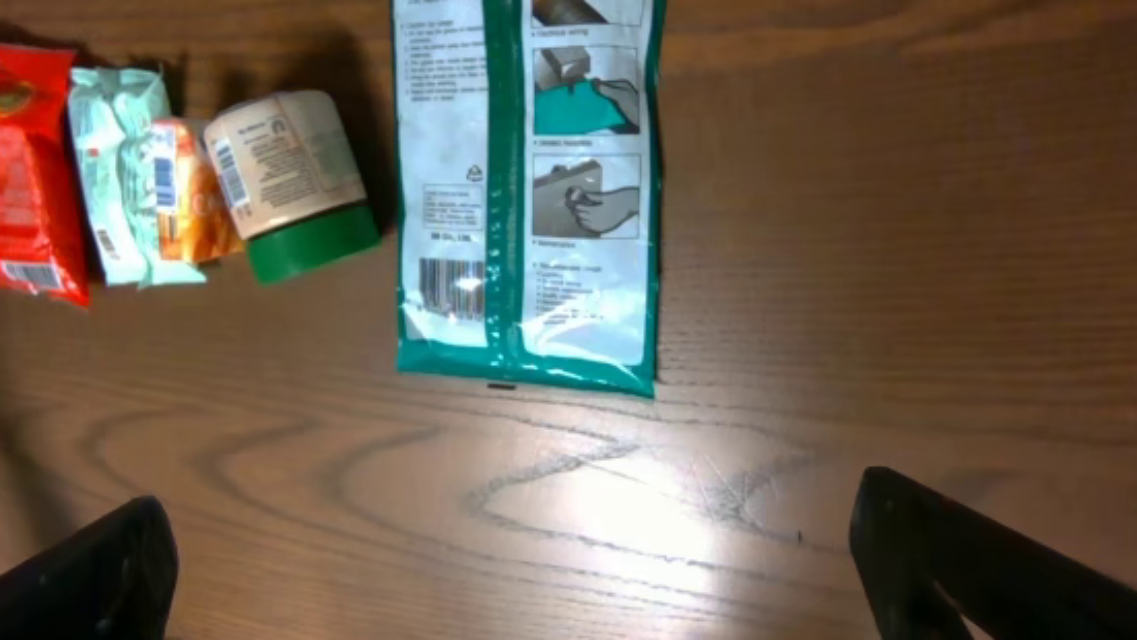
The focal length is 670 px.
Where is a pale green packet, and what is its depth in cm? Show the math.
Position in the image: (118, 98)
Edge pixels: (110, 69), (154, 284)
Span in the image = sqrt((154 - 110)^2 + (284 - 69)^2) = 219 px
Real span: about 12.7 cm
Distance = focal length * real span / span in the image = 670 * 12.7 / 219 = 38.9 cm
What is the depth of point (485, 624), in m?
0.404
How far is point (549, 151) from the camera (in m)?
0.313
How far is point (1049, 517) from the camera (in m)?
0.292
